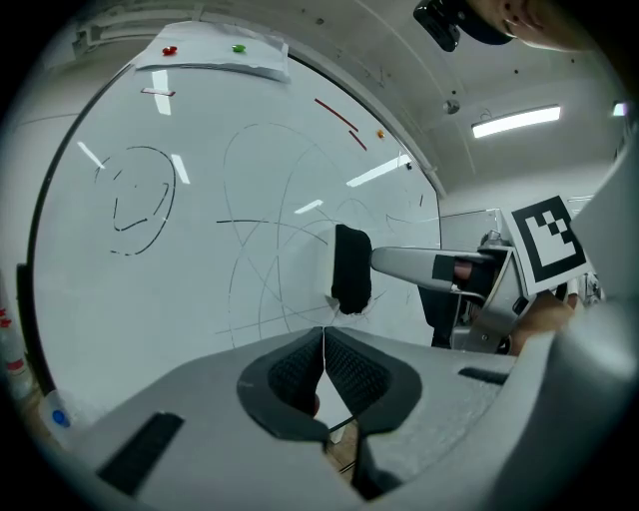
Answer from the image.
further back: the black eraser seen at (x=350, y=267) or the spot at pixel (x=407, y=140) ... the spot at pixel (x=407, y=140)
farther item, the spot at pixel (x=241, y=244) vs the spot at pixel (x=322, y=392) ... the spot at pixel (x=322, y=392)
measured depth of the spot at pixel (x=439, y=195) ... 2.28 m
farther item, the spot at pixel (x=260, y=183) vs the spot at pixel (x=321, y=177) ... the spot at pixel (x=321, y=177)
